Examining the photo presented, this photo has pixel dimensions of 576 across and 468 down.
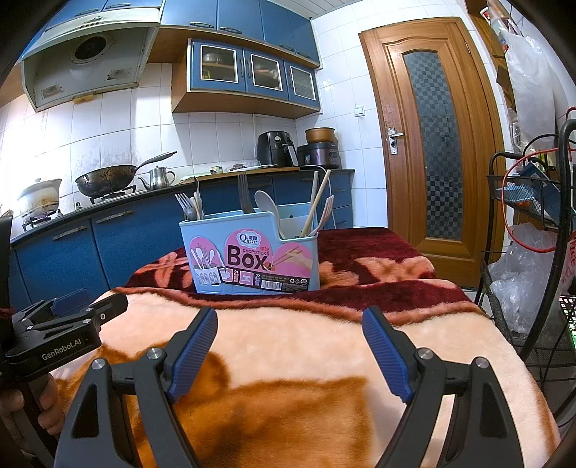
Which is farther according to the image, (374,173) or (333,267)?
(374,173)

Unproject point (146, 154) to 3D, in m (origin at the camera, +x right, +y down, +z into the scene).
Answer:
(-0.832, -0.556, 1.009)

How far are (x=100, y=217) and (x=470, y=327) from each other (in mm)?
940

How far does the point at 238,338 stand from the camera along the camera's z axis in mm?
201

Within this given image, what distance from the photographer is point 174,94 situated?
968mm

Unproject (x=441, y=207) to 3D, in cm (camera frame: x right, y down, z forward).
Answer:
(95.6, -26.3, 112.3)

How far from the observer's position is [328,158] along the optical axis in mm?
1443

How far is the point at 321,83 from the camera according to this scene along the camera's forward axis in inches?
56.24

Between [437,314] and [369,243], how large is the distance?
262 mm

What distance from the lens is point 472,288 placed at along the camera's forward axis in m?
1.078

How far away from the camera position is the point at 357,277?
32.0cm

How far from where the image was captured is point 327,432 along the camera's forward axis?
0.318ft

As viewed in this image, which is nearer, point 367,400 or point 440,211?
point 367,400

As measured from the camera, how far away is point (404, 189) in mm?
1240

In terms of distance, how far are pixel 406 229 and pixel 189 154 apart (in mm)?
1482

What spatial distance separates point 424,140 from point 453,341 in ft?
4.488

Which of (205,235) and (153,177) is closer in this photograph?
(205,235)

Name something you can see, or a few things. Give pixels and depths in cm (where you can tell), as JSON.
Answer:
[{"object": "dark fork", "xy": [245, 193], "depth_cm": 26.0}, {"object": "wire rack", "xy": [526, 216]}, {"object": "black air fryer", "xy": [275, 148], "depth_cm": 127.9}, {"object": "white spoon", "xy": [266, 205], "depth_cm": 29.9}, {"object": "white pot", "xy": [38, 200]}, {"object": "rice cooker", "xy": [320, 149], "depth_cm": 142.2}]
